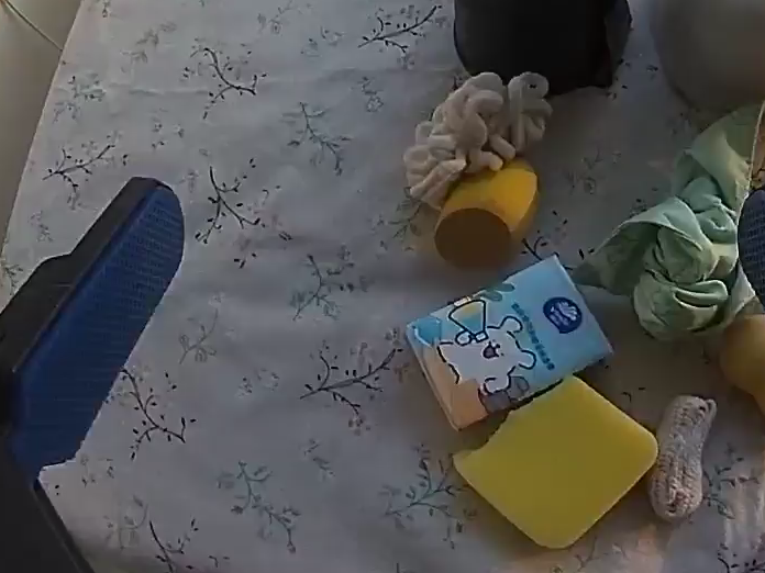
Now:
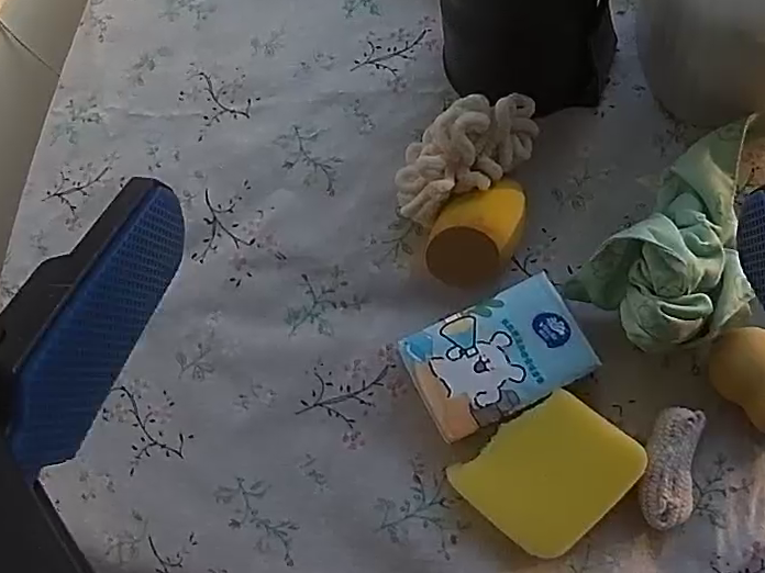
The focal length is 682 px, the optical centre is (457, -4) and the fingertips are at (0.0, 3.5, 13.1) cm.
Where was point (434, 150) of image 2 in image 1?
[445, 130]
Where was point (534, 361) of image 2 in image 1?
[545, 347]
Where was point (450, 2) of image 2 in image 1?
out of view
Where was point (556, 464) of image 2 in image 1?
[565, 452]
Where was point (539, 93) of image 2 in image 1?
[552, 73]
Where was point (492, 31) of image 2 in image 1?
[505, 8]
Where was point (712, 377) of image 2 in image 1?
[724, 365]
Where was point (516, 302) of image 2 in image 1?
[526, 286]
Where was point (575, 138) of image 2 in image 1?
[587, 119]
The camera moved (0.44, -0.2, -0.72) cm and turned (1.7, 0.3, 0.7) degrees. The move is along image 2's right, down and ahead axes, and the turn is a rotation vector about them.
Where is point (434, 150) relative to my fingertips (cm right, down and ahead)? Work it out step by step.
In image 1: (445, 130)
Lens distortion: small
Without the rotation = (445, 130) rotated by (-1.7, -0.3, -0.7) degrees = (443, 151)
Shift in x = 443 - 434 = 9 px, too small to triangulate
Estimated depth ≈ 30.3 cm
Right of the camera ≈ -1.0 cm
Down from the camera ≈ 7.0 cm
From the fingertips = (right, down, depth) - fingertips = (-1.0, 7.0, 30.3) - (0.0, 3.5, 13.1) = (-1.0, 3.5, 17.2) cm
Between the fingers? no
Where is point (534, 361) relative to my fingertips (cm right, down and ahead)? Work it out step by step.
In image 1: (545, 347)
Lens distortion: too large to triangulate
Estimated depth ≈ 26.0 cm
Right of the camera ≈ 3.3 cm
Down from the camera ≈ 15.7 cm
From the fingertips = (right, down, depth) - fingertips = (3.3, 15.7, 26.0) - (0.0, 3.5, 13.1) = (3.3, 12.2, 12.9) cm
Between the fingers? no
